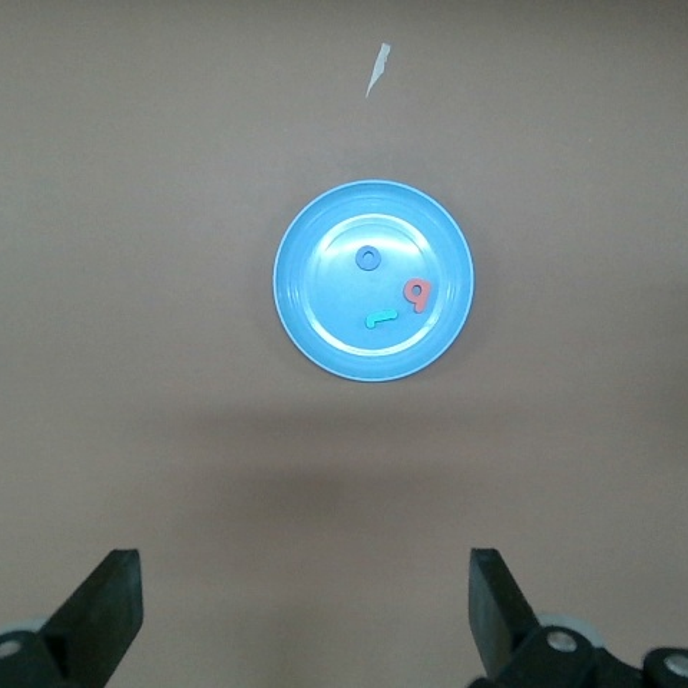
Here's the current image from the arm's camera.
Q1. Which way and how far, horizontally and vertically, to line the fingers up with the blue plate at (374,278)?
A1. Right 42 millimetres, up 99 millimetres.

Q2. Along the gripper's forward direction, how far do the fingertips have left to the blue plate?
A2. 414 millimetres.

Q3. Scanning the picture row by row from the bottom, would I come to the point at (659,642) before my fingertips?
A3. Yes.

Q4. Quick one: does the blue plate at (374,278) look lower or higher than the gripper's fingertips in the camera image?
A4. Higher.

